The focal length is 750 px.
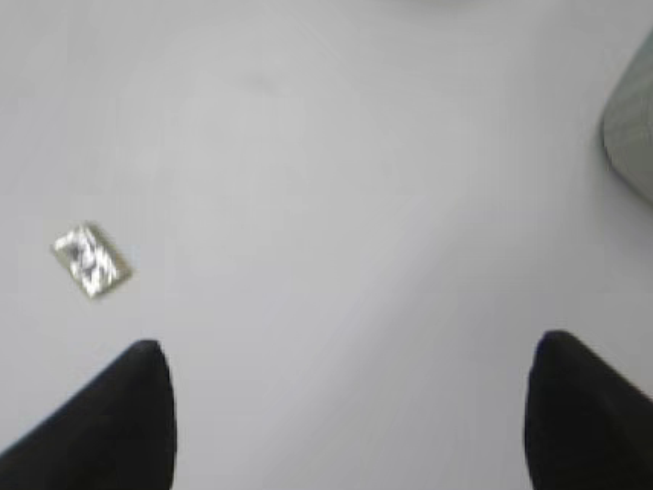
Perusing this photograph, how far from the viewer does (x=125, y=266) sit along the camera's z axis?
0.37 meters

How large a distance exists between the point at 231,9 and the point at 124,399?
0.30 m

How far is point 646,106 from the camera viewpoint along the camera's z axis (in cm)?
30.0

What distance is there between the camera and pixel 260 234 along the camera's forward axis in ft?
1.22

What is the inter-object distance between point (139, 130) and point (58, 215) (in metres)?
0.06

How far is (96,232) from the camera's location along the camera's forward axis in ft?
1.21

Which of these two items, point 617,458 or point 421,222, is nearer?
point 617,458

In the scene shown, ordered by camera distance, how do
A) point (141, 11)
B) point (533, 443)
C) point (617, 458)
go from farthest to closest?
point (141, 11) → point (533, 443) → point (617, 458)

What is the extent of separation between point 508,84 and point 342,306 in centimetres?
13.8

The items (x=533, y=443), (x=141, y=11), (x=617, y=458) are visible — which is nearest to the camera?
(x=617, y=458)

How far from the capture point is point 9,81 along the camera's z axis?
36.8cm

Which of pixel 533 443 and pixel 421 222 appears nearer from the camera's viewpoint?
pixel 533 443

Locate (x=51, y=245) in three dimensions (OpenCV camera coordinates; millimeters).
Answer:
(-133, 0, 371)

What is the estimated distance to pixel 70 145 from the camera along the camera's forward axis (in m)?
0.37

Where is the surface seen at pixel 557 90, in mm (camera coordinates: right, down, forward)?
(115, -77, 368)

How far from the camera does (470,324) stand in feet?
1.22

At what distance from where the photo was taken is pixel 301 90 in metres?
0.37

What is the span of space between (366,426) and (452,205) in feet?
0.39

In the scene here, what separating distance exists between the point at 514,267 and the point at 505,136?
0.216ft

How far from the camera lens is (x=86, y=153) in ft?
1.21

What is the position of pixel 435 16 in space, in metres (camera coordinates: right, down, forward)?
(0.054, -0.113, 0.367)

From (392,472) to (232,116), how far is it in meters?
0.19

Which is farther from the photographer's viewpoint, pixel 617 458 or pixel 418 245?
pixel 418 245
